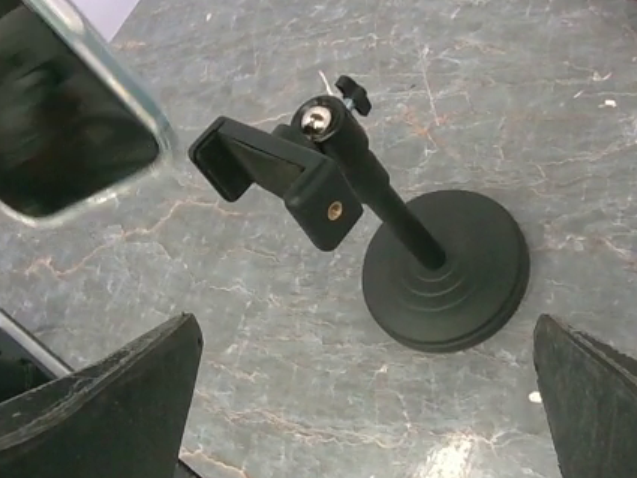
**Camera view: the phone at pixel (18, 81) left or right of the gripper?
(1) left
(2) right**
1

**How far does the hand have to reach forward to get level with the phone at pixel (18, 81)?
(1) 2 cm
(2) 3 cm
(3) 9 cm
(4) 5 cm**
4

